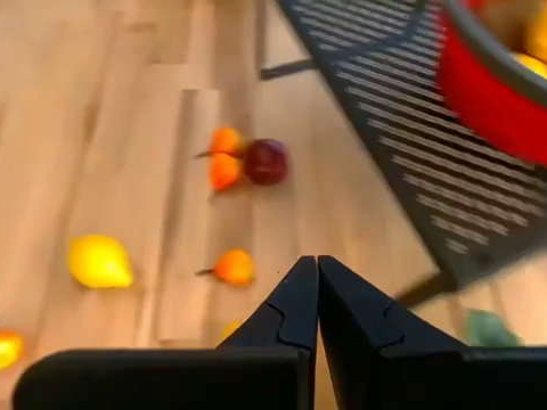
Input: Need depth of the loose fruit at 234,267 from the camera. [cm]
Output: The loose fruit at 234,267 lies at roughly 32.2 cm from the camera.
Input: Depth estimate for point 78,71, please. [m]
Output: Seen from the camera, point 78,71 lies at a depth of 0.444 m.
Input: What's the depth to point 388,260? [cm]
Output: Looking through the camera, point 388,260 is about 35.2 cm away.
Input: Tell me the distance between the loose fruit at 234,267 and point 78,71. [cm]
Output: Between the loose fruit at 234,267 and point 78,71, the distance is 31.6 cm.
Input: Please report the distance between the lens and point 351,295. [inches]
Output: Measured from the camera, point 351,295 is 3.0 in away.
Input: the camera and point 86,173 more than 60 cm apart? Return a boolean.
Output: false
